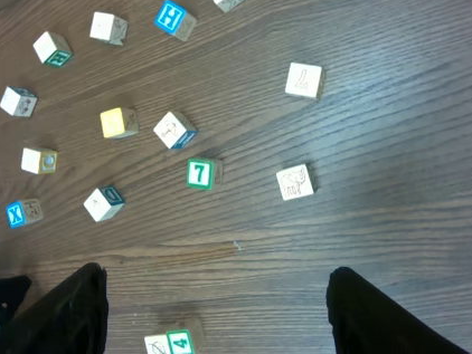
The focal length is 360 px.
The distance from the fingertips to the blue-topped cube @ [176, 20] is 350 millimeters.
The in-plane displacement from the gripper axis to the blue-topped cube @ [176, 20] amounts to 57 millimeters to the left and 37 millimeters up.
